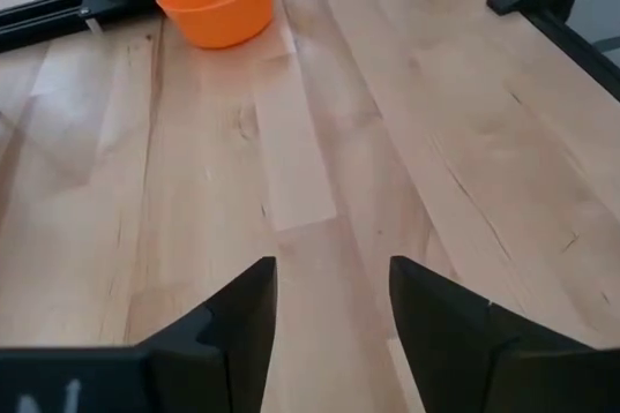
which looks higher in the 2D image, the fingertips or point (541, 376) The fingertips are higher in the 2D image.
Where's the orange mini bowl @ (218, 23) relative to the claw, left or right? To bring the tool in line with the orange mini bowl @ (218, 23), nudge it left.
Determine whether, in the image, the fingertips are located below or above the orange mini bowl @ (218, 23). In the image, the fingertips are below the orange mini bowl @ (218, 23).
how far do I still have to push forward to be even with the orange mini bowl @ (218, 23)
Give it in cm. Looking down the gripper's axis, the fingertips are behind the orange mini bowl @ (218, 23) by 29.0 centimetres.
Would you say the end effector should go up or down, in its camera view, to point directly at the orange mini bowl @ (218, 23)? To point straight at the orange mini bowl @ (218, 23), the robot's hand shifts in its camera picture up.
